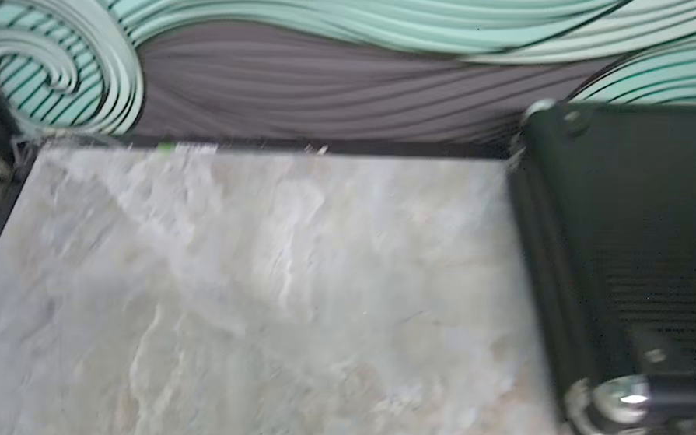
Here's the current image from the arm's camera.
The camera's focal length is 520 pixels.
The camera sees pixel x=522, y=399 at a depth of 0.280 m.
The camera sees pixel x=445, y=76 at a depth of 0.404 m.
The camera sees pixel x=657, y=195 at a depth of 0.305 m.
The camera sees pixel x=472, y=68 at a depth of 0.400 m.
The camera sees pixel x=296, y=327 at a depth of 0.310 m.
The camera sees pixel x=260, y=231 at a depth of 0.359 m.
